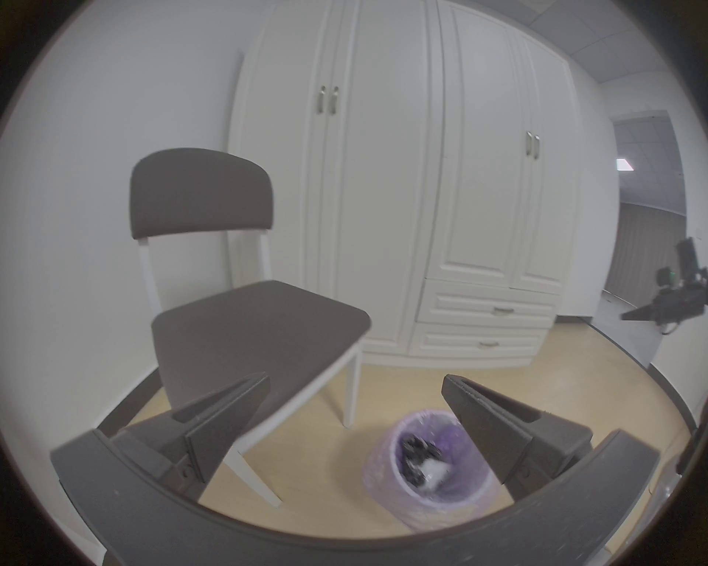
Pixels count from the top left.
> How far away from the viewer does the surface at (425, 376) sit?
Close to 80.0 cm.
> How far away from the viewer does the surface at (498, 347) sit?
Close to 77.0 cm.
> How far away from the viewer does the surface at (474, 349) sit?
Close to 78.3 cm.
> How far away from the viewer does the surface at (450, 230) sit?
Close to 62.6 cm.
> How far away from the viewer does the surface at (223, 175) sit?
Close to 38.2 cm.
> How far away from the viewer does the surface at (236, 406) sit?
Close to 6.3 cm.
